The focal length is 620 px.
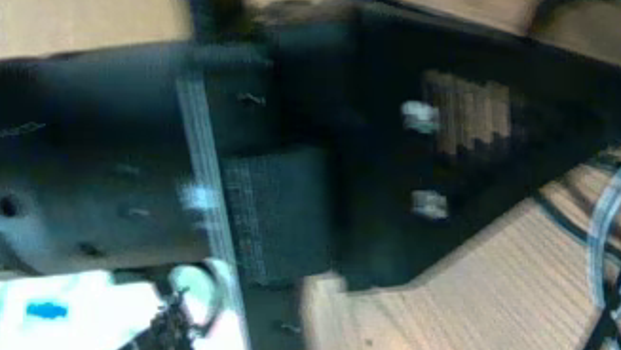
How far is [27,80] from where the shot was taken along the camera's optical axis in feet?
0.486

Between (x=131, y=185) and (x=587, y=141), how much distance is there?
108 millimetres

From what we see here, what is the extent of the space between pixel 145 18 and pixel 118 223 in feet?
2.648

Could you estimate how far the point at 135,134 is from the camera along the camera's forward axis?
0.456 feet

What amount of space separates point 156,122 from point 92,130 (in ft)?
0.046

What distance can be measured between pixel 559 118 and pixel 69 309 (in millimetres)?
1071

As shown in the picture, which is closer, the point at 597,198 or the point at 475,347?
the point at 597,198

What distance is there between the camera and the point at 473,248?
25.8 cm

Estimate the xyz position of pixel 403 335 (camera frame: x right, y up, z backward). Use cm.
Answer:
(5.1, -8.6, -33.6)

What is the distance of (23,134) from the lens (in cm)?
14.1

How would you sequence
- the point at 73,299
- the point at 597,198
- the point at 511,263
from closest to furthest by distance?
the point at 597,198, the point at 511,263, the point at 73,299

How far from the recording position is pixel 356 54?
125 mm

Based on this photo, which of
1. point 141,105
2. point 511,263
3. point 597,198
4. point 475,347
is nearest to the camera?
point 141,105

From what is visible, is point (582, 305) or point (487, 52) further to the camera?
point (582, 305)

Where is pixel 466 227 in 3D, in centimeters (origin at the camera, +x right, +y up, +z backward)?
(3.8, -1.2, -14.5)

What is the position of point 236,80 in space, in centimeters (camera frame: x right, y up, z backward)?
(-1.3, 1.7, -11.3)

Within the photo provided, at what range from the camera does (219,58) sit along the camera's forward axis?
114 mm

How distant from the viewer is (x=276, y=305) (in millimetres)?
126

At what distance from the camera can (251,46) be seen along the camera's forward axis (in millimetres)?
118

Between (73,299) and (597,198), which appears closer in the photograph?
(597,198)

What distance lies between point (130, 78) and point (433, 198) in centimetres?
7.4

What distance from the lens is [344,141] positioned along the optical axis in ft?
0.424

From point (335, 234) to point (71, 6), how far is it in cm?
83.8
